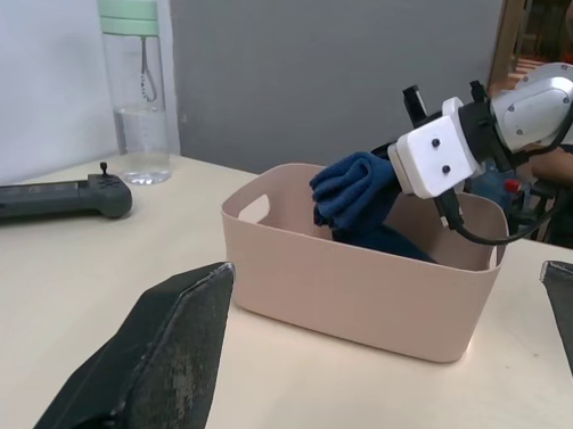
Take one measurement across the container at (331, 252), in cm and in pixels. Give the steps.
True size ≈ 20.9 cm
Edge pixels: (224, 220), (485, 300)
Size in the image = √((485 − 224)² + (300 − 220)²) = 273 px
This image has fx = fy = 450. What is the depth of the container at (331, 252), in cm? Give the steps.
Distance = focal length × true size / size in the image = 450 × 20.9 / 273 = 34.5 cm
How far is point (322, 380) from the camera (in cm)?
33.8
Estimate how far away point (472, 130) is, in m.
0.321
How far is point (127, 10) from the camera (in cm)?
56.2
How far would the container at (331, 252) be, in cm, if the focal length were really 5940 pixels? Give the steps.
Distance = focal length × true size / size in the image = 5940 × 20.9 / 273 = 454.7 cm
